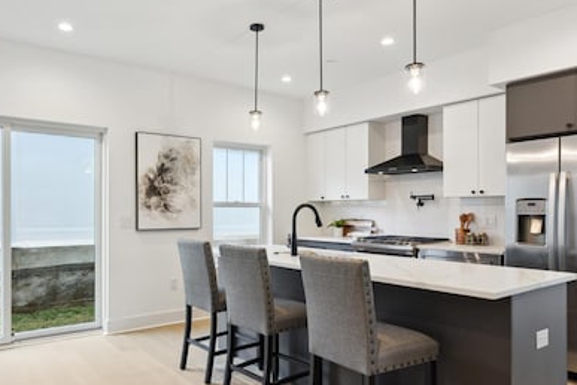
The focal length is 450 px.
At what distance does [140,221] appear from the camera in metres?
4.54

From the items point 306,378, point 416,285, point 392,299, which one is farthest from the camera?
point 306,378

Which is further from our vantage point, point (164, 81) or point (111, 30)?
point (164, 81)

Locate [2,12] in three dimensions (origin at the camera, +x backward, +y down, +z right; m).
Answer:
(-3.28, -1.37, -2.19)

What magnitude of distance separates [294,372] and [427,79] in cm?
323

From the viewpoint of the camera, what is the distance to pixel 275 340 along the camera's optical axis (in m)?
2.96

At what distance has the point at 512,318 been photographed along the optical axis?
2061 millimetres

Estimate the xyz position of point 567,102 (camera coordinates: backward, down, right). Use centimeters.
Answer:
(-360, -66, 205)

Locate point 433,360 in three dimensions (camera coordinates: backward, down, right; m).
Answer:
(-2.23, 0.81, 0.69)

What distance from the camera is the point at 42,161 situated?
4.13m

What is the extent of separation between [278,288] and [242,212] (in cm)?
243

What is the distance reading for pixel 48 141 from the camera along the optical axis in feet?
13.7

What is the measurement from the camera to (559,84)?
365 centimetres

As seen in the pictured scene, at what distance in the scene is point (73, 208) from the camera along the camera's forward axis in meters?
4.32

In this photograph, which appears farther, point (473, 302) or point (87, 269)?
point (87, 269)

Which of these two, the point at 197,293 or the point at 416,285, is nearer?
the point at 416,285

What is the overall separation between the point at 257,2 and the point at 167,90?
188cm

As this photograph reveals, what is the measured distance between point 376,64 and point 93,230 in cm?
339

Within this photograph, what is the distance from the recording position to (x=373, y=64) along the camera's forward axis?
4828mm

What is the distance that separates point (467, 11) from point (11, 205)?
4145 mm

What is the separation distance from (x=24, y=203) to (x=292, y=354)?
9.32 feet

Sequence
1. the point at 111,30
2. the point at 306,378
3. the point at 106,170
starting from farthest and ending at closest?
1. the point at 106,170
2. the point at 111,30
3. the point at 306,378

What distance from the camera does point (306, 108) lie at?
20.3 feet
